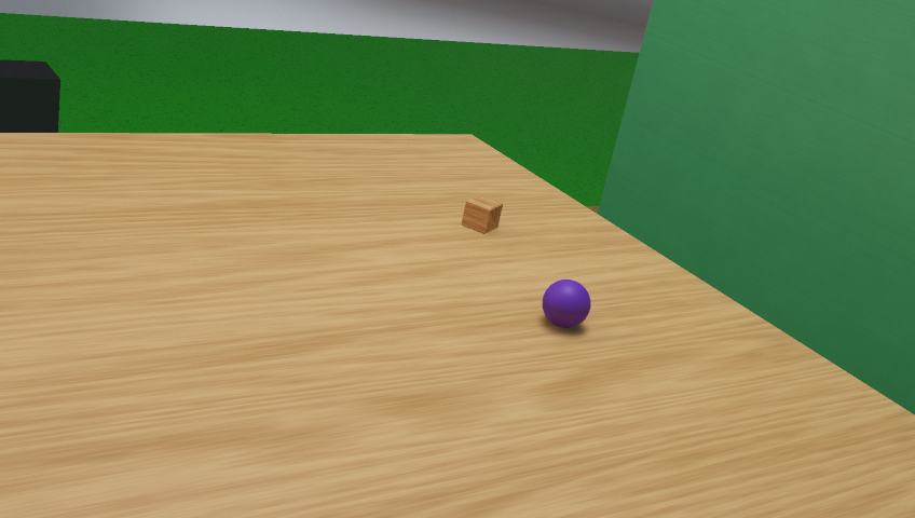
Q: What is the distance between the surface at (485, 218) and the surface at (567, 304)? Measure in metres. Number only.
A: 0.22
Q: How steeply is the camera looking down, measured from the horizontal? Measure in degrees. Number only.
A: 23
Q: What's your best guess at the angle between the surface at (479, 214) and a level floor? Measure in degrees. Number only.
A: 90
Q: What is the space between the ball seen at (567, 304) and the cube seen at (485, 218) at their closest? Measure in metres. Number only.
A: 0.17
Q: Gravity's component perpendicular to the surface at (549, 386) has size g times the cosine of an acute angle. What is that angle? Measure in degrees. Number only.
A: 0
